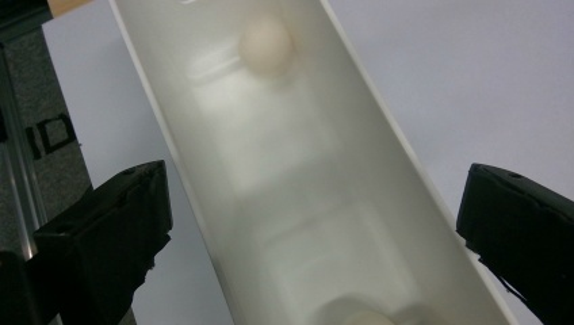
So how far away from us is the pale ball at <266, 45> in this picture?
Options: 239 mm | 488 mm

239 mm

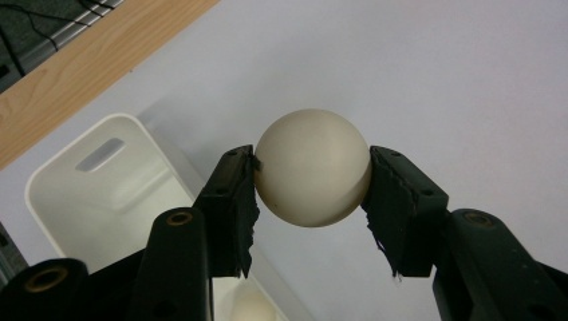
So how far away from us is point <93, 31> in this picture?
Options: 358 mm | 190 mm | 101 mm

358 mm

